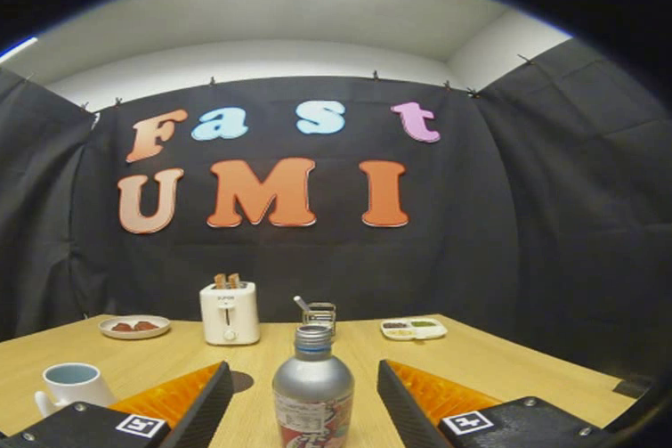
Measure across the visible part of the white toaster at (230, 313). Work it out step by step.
Physical size ≈ 13.0 cm
Opposite edges: (202, 316), (257, 311)
Size in pixels = sqrt((257 - 202)^2 + (316 - 311)^2) = 55 px
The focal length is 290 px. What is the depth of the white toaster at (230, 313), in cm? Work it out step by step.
Depth = focal length * physical size / size in pixels = 290 * 13.0 / 55 = 68.5 cm
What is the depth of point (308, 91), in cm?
89.2
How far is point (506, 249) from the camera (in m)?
0.82
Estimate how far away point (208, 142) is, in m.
0.91
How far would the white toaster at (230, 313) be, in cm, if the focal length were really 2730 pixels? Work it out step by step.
Depth = focal length * physical size / size in pixels = 2730 * 13.0 / 55 = 645.3 cm
